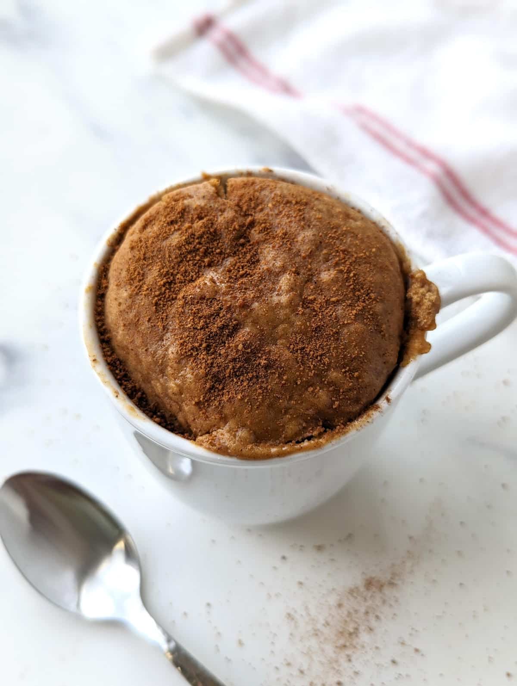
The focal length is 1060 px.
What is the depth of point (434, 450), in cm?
32.9
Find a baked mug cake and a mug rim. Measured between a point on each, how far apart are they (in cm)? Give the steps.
Baked mug cake: pixel (256, 314), depth ≈ 26.2 cm
Mug rim: pixel (172, 437), depth ≈ 25.6 cm
Gap in the image plane ≈ 3.6 cm
Depth gap = 26.2 - 25.6 = 0.6 cm
Total distance = √(gap in the image plane² + depth gap²) = √(3.6² + 0.6²) = 3.6 cm
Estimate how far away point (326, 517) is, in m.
0.315
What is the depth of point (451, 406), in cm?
33.8
